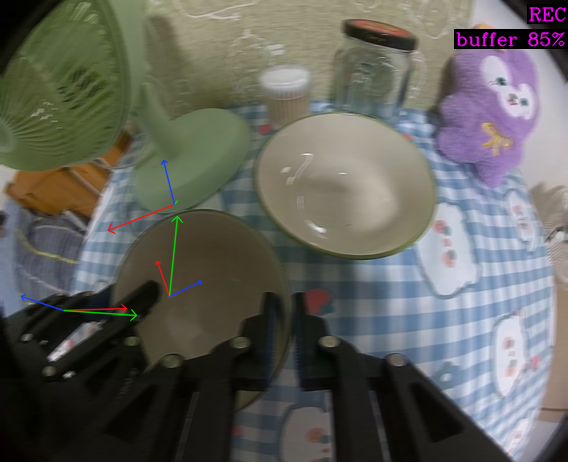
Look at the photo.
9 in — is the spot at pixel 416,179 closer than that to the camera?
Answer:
yes
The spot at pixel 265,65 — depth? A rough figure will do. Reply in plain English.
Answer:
Depth: 8 in.
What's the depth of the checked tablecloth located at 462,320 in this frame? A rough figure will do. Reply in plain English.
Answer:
Approximately 6 in.
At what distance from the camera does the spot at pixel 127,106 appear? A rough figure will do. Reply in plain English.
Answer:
Approximately 3 in.
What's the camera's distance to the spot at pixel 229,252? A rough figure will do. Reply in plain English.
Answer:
About 5 in from the camera.
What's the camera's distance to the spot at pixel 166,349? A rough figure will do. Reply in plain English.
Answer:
The depth is 5 in.
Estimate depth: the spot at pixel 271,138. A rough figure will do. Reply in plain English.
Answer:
I'd estimate 6 in.
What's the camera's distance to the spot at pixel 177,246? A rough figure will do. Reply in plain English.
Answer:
5 in or so.
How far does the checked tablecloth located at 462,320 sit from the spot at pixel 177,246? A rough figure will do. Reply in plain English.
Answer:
Looks like 10 in.
